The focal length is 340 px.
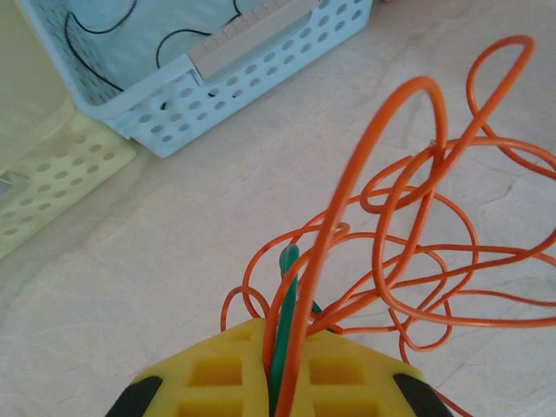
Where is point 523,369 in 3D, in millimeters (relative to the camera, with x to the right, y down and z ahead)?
(143, 92, 193)

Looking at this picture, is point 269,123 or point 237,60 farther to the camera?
point 269,123

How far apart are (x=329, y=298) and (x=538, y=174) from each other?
15.6cm

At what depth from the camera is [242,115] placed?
262 millimetres

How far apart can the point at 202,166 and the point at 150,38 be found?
130 millimetres

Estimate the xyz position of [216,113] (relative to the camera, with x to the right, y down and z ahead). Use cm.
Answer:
(-4.0, -6.9, 24.4)

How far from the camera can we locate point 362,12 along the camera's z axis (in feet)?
0.798

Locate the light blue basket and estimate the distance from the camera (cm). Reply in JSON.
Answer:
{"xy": [217, 95], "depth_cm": 22.8}

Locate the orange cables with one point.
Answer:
(408, 261)

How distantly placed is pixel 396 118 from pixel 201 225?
0.520ft

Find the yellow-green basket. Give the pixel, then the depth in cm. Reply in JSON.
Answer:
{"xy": [52, 182], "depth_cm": 22.7}

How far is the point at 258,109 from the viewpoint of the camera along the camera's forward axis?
0.857 ft

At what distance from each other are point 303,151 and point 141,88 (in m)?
0.116

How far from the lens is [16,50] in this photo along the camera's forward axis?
310 millimetres

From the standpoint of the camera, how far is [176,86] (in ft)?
0.647

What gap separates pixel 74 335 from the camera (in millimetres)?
240

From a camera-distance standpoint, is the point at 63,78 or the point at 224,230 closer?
the point at 63,78

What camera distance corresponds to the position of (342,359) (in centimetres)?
7.0

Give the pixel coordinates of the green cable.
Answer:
(288, 306)

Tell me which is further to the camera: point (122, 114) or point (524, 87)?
point (524, 87)

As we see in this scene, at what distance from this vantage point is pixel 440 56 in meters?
0.249
